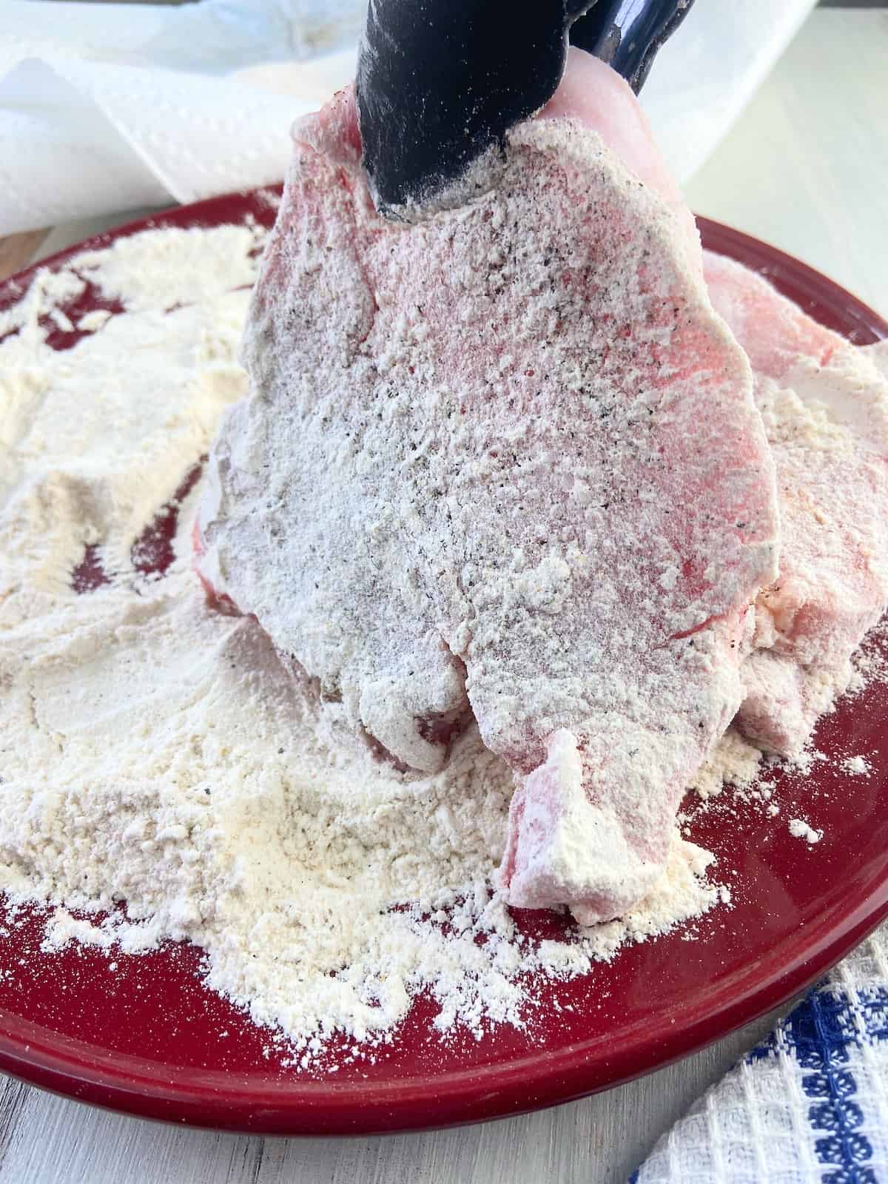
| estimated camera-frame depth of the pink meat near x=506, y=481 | 27 centimetres. |
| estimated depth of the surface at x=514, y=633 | 27 centimetres. |
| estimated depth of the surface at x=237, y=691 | 31 centimetres. |
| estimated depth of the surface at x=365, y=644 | 29 centimetres. |
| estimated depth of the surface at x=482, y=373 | 28 centimetres. |
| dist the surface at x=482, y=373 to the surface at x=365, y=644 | 5 centimetres. |
